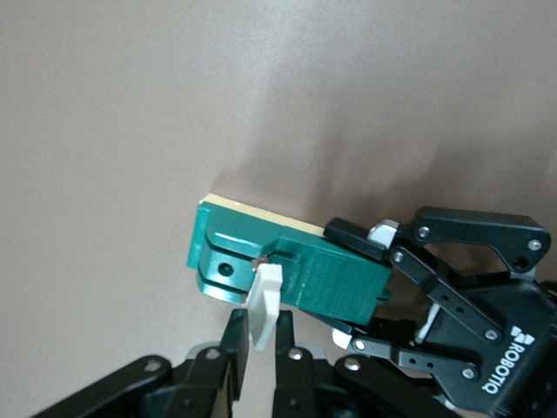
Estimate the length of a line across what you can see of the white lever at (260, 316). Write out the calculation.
True span ~ 4.0 cm
Endpoints: (256, 349), (267, 263)
Span in pixels = sqrt((267 - 256)**2 + (349 - 263)**2) = 87 px
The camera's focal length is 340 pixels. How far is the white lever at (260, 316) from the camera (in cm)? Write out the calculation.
Depth = focal length * true span / span in pixels = 340 * 4.0 / 87 = 15.6 cm
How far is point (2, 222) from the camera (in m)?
0.24
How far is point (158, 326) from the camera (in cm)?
25.8
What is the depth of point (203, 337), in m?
0.26
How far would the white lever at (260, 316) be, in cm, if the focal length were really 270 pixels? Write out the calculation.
Depth = focal length * true span / span in pixels = 270 * 4.0 / 87 = 12.4 cm
